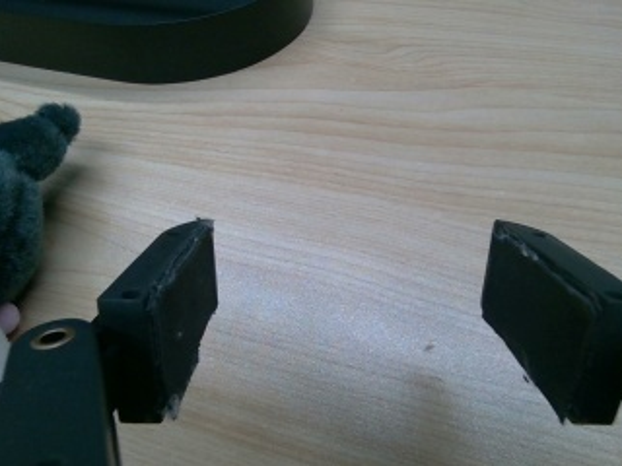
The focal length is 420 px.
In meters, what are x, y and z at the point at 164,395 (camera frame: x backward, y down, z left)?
(-0.070, 0.027, 0.024)

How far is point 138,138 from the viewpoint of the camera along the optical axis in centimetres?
18.4

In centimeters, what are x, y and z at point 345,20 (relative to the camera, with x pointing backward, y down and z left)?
(-23.9, -12.1, -1.9)

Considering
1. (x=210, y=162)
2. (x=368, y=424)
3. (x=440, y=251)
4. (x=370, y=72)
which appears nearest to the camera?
(x=368, y=424)

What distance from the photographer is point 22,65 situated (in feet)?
0.72

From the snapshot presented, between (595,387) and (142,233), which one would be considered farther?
(142,233)

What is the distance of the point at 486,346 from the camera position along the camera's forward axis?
12.6 centimetres

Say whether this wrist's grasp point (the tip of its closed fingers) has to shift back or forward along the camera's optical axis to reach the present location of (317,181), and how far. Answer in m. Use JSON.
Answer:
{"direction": "forward", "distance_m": 0.054}

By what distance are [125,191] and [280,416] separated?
10.6cm

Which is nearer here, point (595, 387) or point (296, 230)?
point (595, 387)

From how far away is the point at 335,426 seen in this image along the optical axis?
11.4cm

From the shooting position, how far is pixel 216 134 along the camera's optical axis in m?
0.18

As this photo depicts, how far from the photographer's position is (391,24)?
235 millimetres

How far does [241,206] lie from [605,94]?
0.18m

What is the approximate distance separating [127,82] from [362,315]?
0.541 feet

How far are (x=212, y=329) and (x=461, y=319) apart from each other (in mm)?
77

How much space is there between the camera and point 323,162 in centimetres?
17.2

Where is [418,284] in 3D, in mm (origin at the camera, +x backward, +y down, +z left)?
(-138, 17, -35)

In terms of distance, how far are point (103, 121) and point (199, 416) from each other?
141 mm

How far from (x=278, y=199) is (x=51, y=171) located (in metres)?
0.08

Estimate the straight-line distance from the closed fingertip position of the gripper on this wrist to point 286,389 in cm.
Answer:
4.2

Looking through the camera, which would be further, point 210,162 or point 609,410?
point 210,162

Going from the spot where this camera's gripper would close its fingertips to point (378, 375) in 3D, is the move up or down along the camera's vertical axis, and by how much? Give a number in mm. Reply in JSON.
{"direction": "down", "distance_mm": 35}

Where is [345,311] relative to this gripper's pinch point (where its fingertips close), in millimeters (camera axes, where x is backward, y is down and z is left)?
(-21, 18, -1)

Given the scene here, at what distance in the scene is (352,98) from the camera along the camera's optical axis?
0.20 meters

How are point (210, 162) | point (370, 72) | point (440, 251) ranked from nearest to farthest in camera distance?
point (440, 251) < point (210, 162) < point (370, 72)

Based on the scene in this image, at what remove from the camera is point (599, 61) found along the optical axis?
0.21 meters
